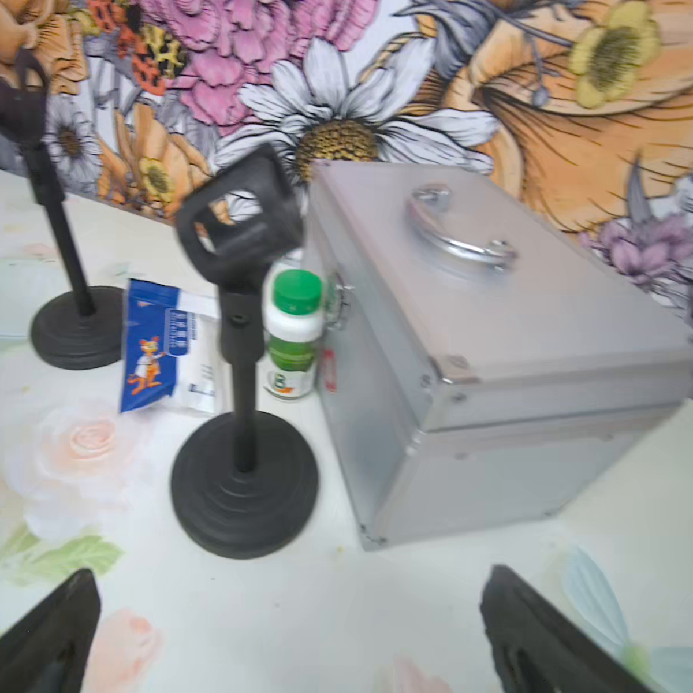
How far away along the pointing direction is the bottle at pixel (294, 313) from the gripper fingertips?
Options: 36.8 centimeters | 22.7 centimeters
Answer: 22.7 centimeters
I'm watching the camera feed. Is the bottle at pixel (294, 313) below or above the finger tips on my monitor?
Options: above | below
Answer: above
